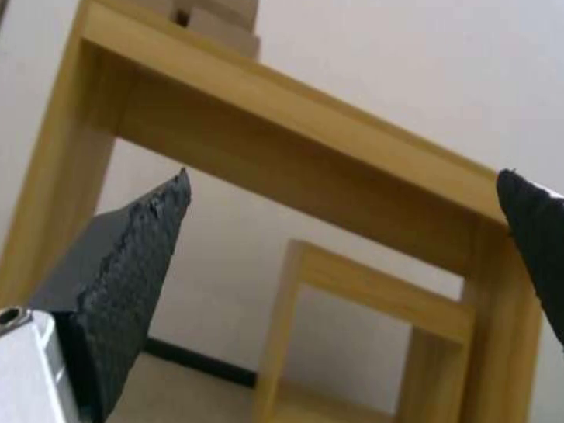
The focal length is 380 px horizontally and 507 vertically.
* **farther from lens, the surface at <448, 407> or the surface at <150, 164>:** the surface at <150, 164>
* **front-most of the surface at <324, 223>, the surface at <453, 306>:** the surface at <453, 306>
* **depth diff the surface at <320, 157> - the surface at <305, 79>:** -36cm
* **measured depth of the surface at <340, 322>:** 154cm
